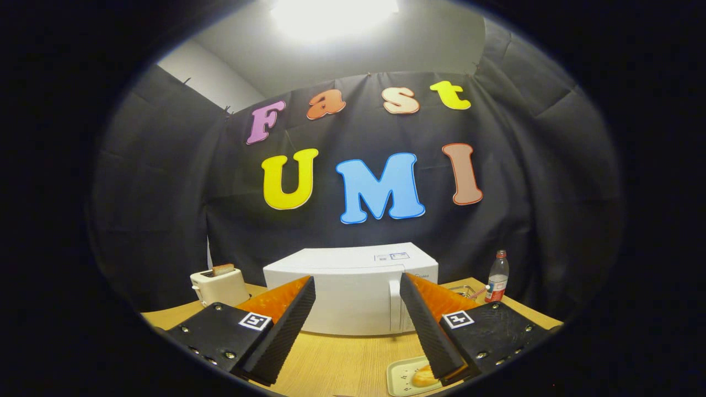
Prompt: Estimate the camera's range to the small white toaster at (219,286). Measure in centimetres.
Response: 41.1 cm

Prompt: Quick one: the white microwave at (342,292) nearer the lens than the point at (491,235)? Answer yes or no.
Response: yes

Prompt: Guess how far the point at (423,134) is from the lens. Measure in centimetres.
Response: 72.0 cm

